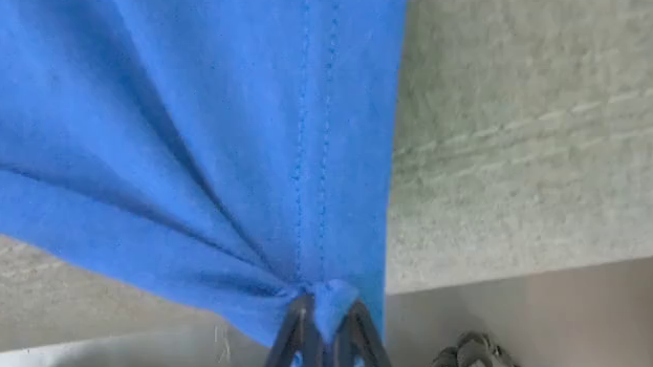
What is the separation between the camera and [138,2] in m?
0.10

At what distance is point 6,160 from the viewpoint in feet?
0.37

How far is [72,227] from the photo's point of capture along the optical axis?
11.0cm

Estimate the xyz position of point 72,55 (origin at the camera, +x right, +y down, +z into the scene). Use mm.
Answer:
(-50, -25, 105)

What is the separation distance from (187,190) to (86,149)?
0.080ft

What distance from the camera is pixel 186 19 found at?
0.10 meters

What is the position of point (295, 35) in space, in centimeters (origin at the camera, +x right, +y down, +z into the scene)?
(-0.6, -2.6, 9.5)

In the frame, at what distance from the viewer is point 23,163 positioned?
0.371 ft

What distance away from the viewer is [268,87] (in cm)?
9.8

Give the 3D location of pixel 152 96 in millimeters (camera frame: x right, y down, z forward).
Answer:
(-35, -17, 106)

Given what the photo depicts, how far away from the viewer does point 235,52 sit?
0.325 feet

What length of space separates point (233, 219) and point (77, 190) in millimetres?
36

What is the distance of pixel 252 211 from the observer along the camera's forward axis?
0.10 meters

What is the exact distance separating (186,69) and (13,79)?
0.129ft

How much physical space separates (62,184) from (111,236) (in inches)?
0.65

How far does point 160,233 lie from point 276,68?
0.04 metres

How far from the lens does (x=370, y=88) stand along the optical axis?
0.309ft
